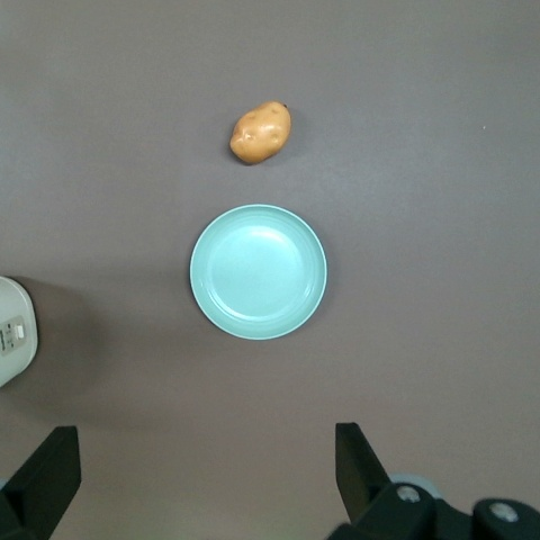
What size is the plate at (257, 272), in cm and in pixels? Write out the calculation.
True size ≈ 20.0 cm
Edges: (196, 303), (319, 241)
Apparent size = √((319 − 196)² + (303 − 241)²) = 138 px
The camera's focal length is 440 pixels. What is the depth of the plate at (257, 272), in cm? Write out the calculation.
Depth = focal length × true size / apparent size = 440 × 20.0 / 138 = 63.8 cm
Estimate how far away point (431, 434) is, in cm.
67.6
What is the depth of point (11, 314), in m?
0.591
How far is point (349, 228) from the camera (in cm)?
64.1
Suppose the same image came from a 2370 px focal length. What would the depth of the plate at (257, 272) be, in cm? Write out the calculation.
Depth = focal length × true size / apparent size = 2370 × 20.0 / 138 = 343.5 cm
